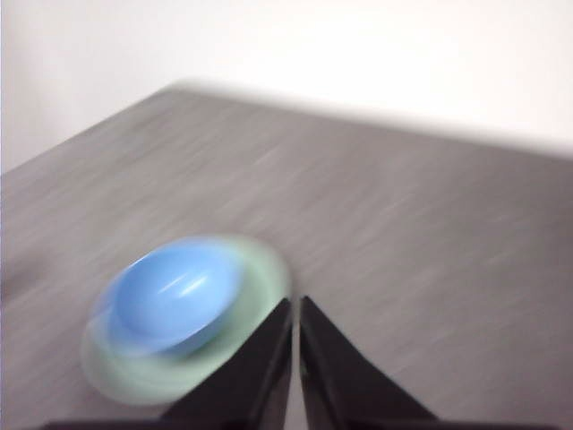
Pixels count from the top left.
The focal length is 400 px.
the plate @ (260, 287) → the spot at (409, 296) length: 0.17 metres
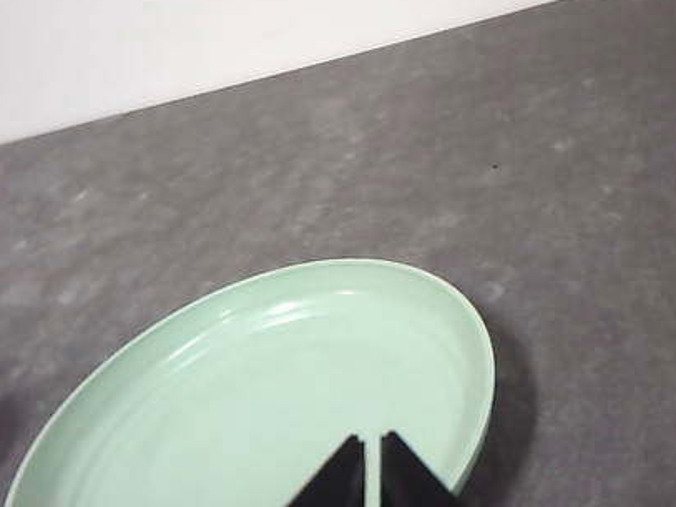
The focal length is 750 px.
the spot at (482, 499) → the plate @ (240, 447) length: 0.11 metres
